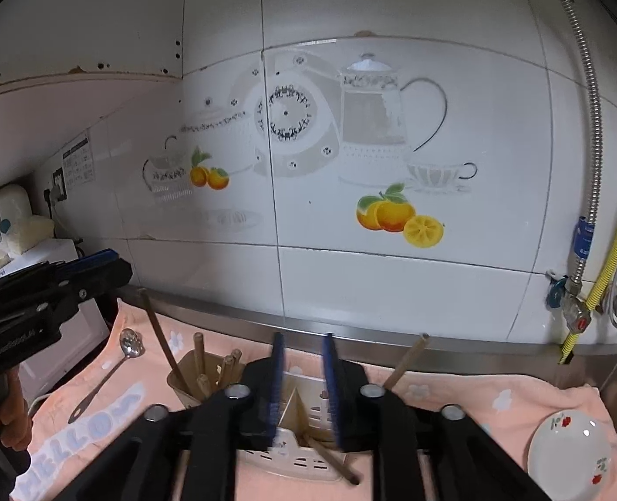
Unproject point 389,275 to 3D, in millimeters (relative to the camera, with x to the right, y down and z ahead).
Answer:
(97, 29, 311)

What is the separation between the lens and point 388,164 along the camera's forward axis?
26.4 cm

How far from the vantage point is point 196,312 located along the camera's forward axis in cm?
40.3

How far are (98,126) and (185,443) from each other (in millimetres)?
560

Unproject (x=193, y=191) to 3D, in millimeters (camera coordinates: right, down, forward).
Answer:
(-160, -86, 349)

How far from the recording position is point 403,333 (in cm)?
33.2

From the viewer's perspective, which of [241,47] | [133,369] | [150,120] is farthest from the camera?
[133,369]

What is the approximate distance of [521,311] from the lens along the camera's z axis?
0.871 feet

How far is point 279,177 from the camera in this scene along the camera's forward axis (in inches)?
12.03

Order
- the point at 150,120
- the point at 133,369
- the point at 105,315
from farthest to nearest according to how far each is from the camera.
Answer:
the point at 105,315
the point at 133,369
the point at 150,120

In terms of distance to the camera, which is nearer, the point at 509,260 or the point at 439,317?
the point at 509,260

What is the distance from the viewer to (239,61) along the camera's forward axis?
0.26 m

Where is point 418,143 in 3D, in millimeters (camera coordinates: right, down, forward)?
(113, -112, 245)

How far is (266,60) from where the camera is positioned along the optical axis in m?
0.25

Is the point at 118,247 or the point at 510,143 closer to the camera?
the point at 510,143

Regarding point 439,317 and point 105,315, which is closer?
point 439,317

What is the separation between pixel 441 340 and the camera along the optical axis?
31.2 centimetres

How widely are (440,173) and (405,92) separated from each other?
0.09 meters

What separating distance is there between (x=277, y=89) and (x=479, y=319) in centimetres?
37.3

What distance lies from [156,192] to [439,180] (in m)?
0.40

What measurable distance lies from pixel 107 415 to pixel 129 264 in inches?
14.81

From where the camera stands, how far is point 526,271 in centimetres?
24.9

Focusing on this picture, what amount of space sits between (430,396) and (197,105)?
0.52 m
